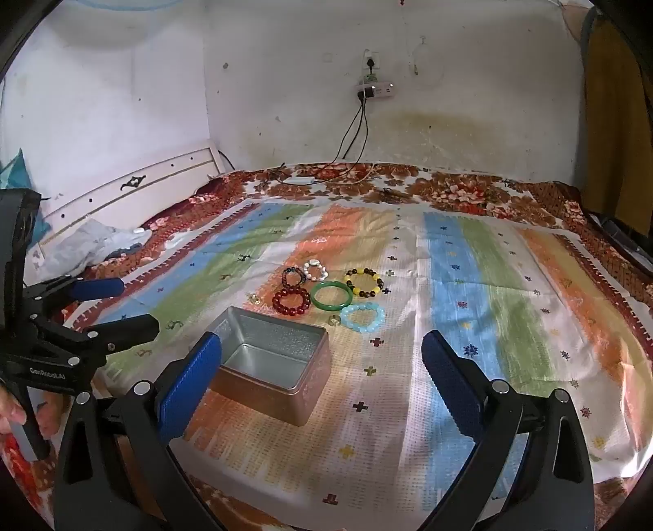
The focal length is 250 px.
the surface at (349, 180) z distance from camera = 105.5 cm
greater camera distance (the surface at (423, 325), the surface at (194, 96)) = The surface at (194, 96)
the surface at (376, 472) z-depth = 17.1 cm
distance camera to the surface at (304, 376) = 21.6 cm
